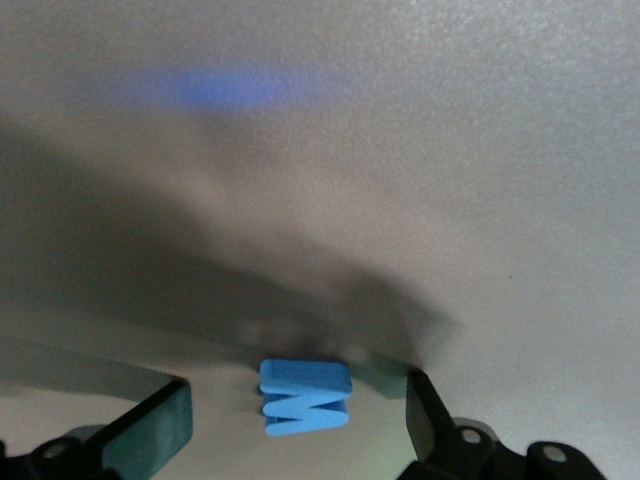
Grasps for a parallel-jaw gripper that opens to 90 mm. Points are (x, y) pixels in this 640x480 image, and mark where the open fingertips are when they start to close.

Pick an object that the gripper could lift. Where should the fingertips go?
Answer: [[233, 396], [378, 388]]

